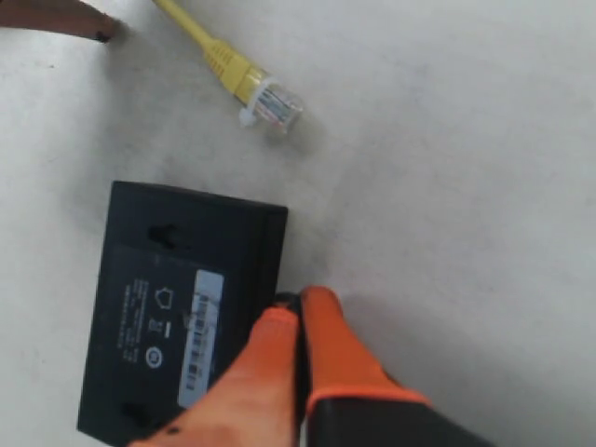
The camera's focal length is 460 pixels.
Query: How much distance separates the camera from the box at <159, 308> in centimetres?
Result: 12.4
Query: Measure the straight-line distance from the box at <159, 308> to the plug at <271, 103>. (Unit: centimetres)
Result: 6.7
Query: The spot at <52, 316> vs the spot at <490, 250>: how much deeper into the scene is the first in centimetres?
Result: 5.9
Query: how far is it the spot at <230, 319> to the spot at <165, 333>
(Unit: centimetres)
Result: 2.0
